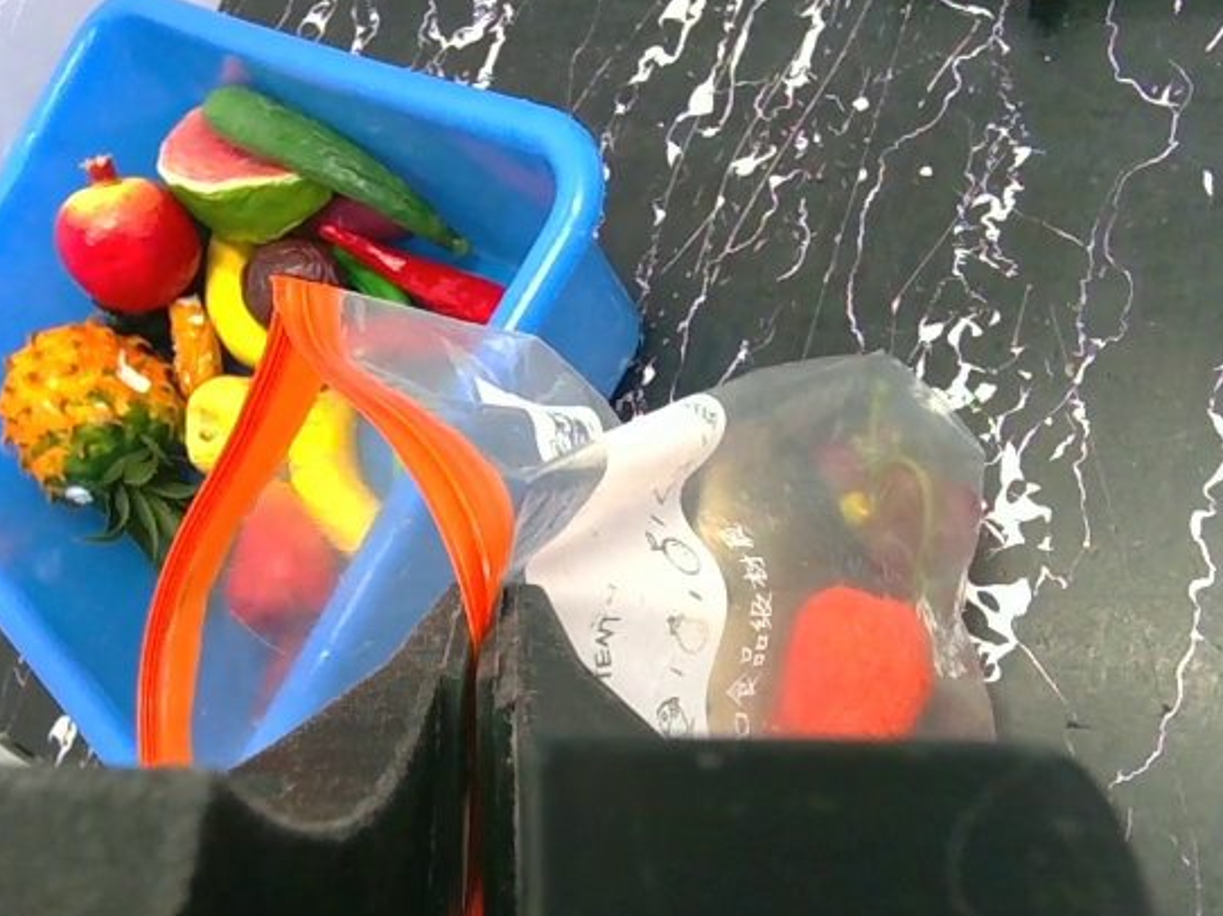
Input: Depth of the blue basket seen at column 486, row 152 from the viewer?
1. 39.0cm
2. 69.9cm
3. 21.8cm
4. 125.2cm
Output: 1
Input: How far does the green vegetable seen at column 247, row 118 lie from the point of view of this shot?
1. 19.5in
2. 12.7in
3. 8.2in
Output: 1
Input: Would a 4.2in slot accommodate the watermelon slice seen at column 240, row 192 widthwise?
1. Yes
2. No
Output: 1
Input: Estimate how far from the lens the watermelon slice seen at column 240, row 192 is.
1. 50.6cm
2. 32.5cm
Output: 1
